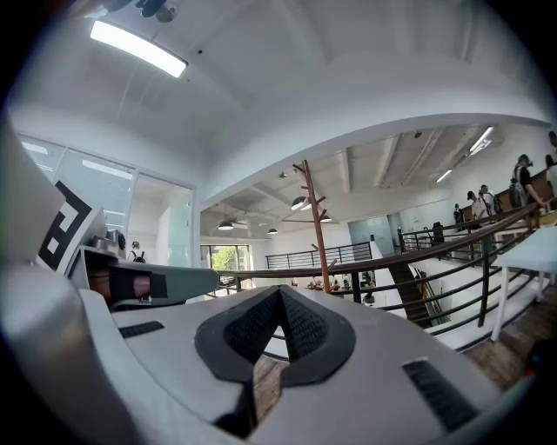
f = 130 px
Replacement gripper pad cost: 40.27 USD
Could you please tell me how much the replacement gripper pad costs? The replacement gripper pad costs 40.27 USD.
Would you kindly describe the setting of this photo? It is an indoor space with white walls and an upper level with railings overlooking a stairway.
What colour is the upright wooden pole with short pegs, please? Reddish brown
Which object has the greater depth, the surface at (297, 242) or the stand seen at (320, 243)? the surface at (297, 242)
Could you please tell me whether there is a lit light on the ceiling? Yes, there is.
Give me the range from the camera to the surface at (385, 172). approximately 4.09 m
